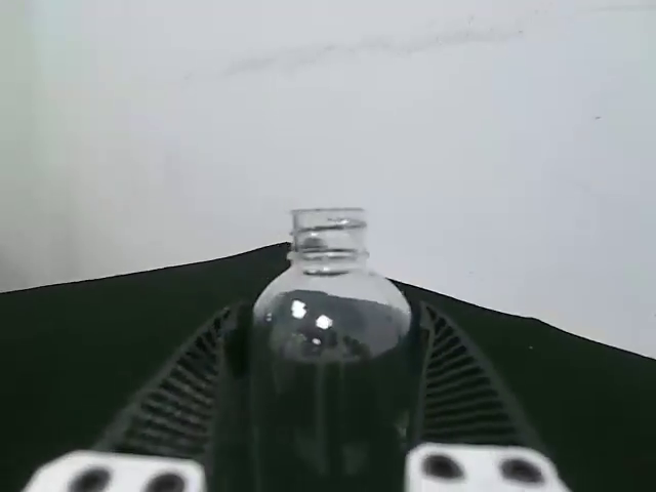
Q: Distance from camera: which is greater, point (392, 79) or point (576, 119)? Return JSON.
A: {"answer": "point (392, 79)"}
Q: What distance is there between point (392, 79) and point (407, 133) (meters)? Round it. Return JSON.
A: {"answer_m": 0.05}
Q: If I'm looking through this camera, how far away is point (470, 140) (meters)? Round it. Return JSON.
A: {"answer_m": 0.41}
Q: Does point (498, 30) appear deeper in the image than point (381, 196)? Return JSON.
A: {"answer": false}
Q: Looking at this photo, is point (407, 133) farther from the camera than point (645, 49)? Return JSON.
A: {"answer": true}
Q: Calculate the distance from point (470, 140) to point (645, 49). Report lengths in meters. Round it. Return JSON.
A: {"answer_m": 0.14}
